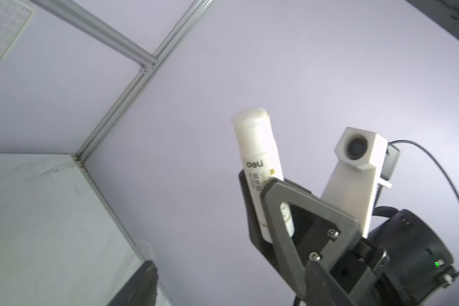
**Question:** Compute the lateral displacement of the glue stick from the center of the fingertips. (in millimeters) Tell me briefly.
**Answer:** About 19 mm right, I think.

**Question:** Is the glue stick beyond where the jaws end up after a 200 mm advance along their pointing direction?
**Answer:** No

